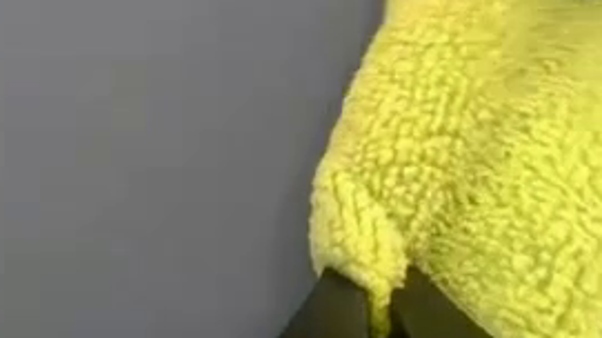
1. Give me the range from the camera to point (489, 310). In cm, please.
12 cm
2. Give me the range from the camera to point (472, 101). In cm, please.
13 cm
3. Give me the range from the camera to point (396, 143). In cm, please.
13 cm
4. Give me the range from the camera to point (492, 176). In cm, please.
13 cm
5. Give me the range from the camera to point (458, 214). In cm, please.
12 cm
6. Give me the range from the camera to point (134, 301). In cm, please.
13 cm
